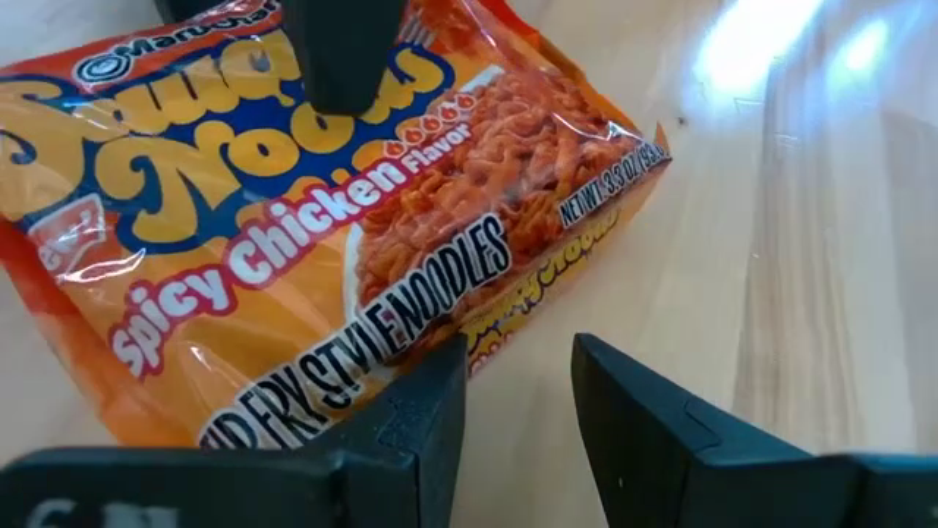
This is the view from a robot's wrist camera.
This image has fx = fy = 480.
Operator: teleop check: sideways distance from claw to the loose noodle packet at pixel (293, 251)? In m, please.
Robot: 0.045 meters to the left
